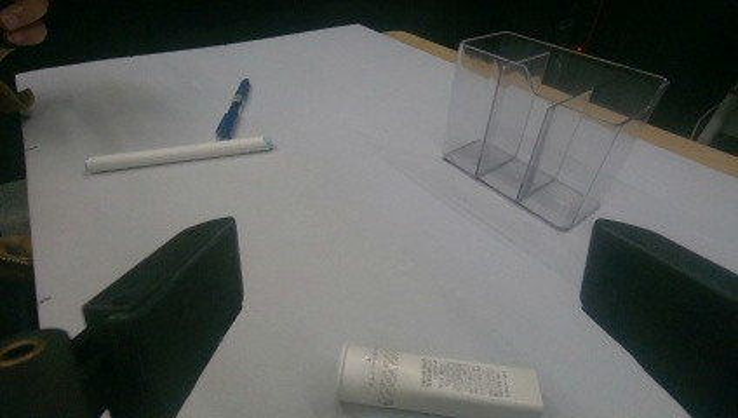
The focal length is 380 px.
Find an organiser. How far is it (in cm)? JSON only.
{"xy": [550, 122], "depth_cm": 24.4}
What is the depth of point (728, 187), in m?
0.332
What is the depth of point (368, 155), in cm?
34.5
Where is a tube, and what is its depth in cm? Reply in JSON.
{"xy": [441, 382], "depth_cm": 16.1}
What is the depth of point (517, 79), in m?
0.256
